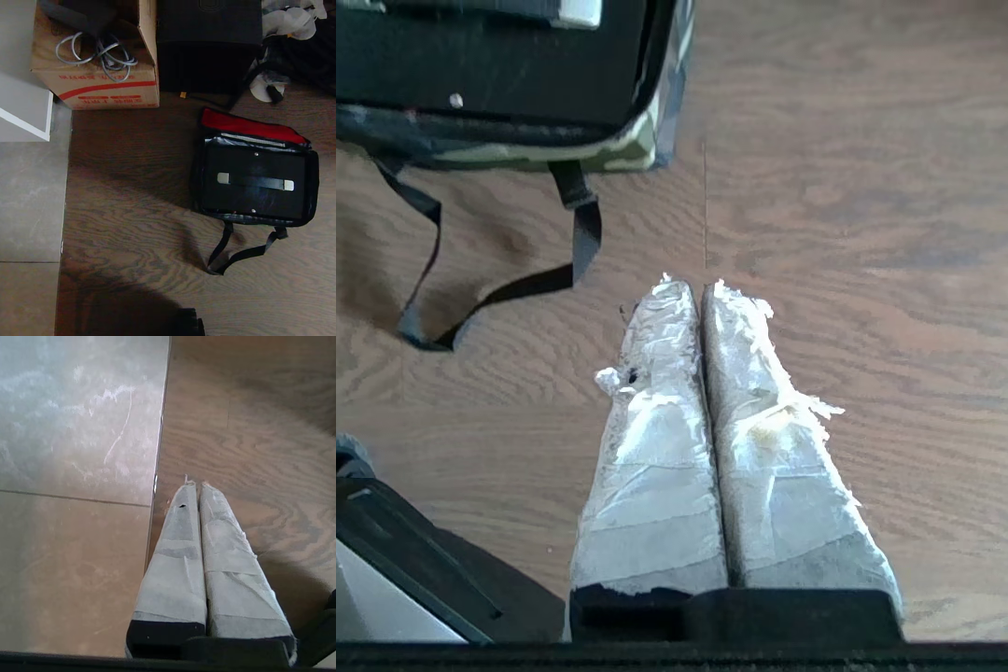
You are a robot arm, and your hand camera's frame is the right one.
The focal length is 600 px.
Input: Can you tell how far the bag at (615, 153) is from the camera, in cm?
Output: 46.6cm
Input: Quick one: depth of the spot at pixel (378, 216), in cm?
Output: 59.2cm
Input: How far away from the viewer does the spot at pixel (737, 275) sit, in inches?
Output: 23.1in
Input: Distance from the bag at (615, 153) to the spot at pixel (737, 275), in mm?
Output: 183mm
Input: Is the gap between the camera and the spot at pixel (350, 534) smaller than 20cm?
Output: No
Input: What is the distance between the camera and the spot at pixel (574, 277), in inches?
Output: 22.0in
